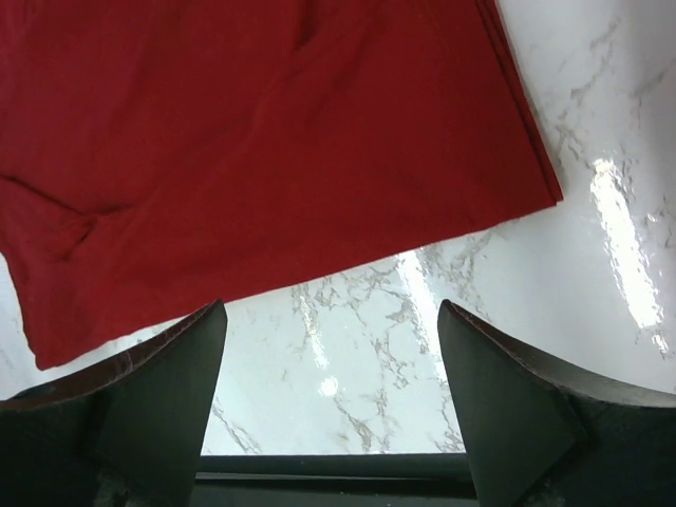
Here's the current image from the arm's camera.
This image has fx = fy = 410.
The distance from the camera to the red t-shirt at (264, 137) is 31.1 cm.
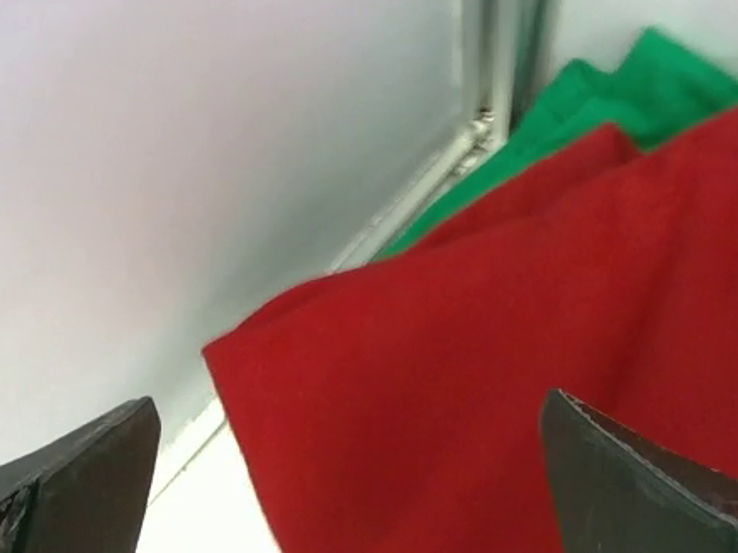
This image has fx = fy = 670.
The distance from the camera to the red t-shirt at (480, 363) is 23.4 cm.
